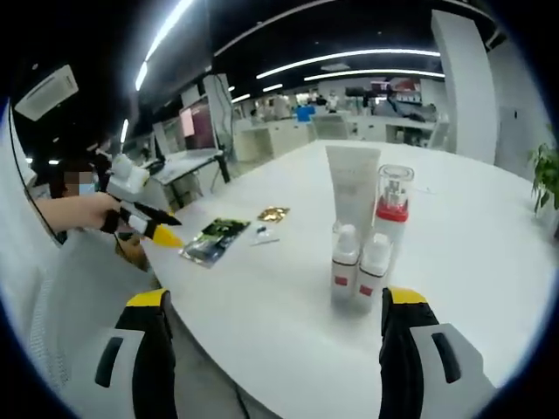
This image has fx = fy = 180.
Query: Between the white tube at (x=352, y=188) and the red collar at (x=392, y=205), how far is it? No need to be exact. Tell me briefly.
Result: Straight line: 0.05m.
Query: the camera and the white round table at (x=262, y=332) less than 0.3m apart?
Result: Yep.
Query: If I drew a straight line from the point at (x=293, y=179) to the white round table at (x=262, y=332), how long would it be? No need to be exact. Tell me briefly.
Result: 0.51m or so.
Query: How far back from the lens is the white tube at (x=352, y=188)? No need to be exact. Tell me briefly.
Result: 0.19m.
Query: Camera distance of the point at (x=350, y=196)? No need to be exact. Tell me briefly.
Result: About 0.20m.
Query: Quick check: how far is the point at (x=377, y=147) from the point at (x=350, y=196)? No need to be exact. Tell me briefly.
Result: About 0.84m, straight-line.
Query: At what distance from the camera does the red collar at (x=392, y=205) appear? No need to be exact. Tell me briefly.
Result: That's 0.16m.
